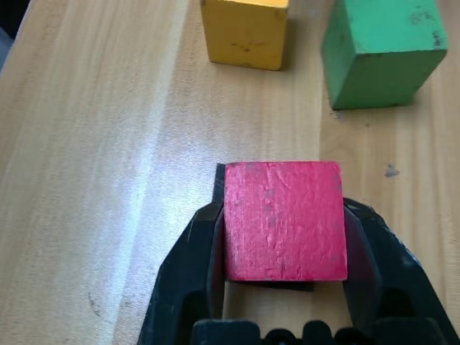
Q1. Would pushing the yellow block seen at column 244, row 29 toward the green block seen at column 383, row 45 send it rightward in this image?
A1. Yes.

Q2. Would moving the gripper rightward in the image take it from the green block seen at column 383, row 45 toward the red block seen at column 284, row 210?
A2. No.

